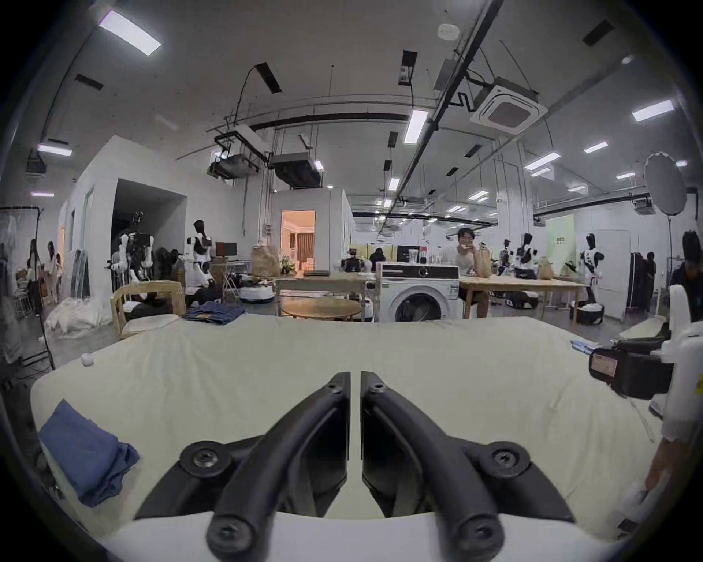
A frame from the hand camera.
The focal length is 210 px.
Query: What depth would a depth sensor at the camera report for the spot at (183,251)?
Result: ~3.63 m
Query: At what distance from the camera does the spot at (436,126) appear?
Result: ~3.19 m
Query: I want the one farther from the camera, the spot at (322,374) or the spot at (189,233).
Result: the spot at (189,233)
